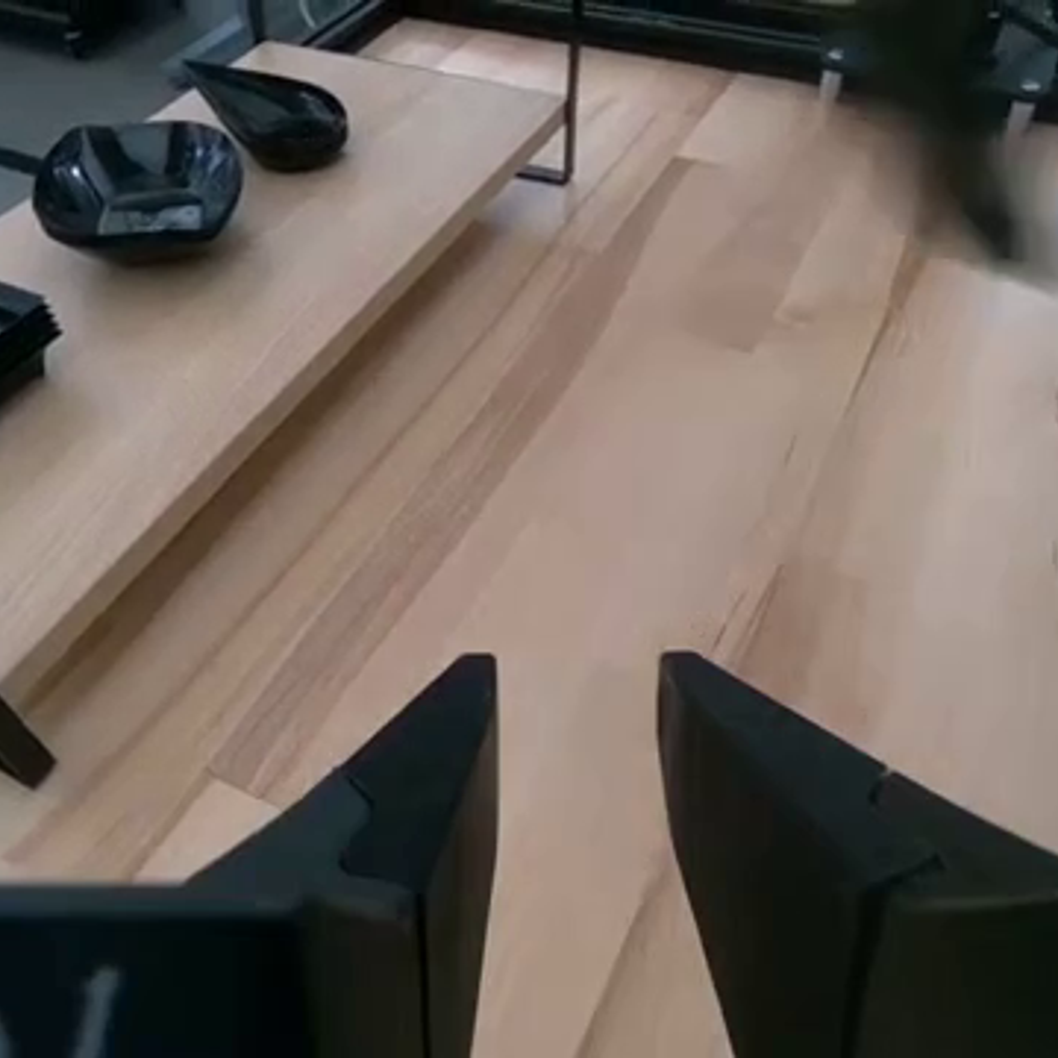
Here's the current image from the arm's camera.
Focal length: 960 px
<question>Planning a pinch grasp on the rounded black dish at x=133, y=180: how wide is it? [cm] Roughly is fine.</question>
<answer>I'd estimate 9 centimetres.</answer>
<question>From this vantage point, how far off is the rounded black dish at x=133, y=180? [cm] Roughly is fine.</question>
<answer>Somewhere near 40 centimetres.</answer>
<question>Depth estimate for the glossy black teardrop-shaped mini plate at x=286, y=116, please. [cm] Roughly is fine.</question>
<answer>That's 44 centimetres.</answer>
